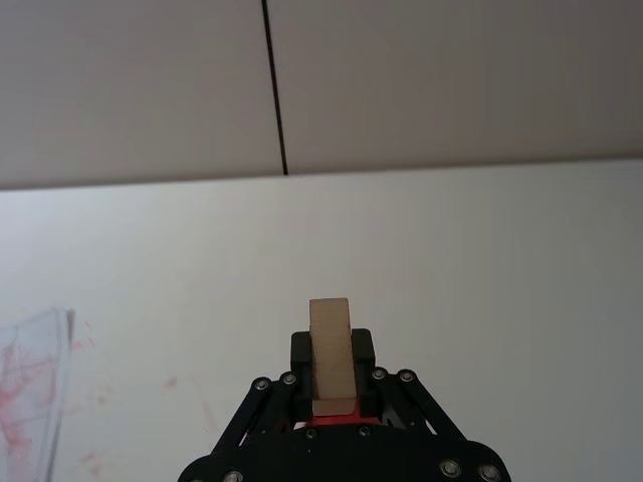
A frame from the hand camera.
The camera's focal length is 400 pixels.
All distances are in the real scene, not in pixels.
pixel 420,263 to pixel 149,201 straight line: 254 mm.
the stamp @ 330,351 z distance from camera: 163 mm.
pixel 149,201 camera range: 371 mm.
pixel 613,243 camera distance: 329 mm.
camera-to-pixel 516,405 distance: 245 mm.
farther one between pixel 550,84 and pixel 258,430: Pixel 550,84.
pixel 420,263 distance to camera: 318 mm.
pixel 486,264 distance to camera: 317 mm.
